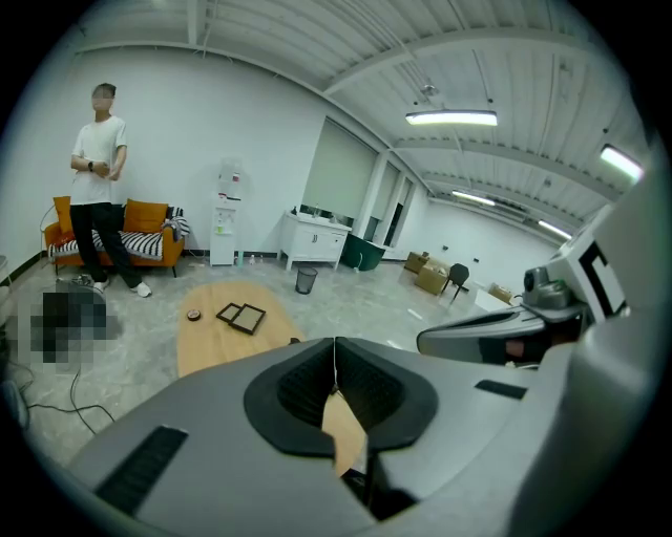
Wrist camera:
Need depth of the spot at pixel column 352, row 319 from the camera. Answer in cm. Maybe 156.2 cm.
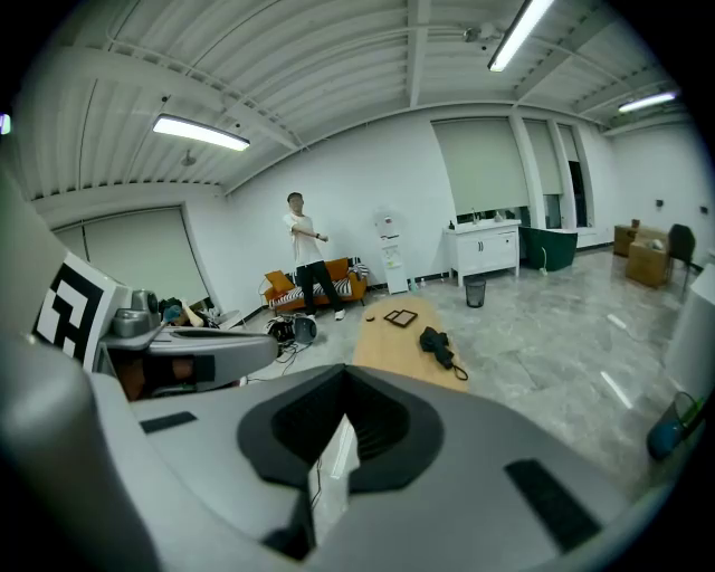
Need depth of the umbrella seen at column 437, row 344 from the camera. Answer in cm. Maybe 66.6 cm.
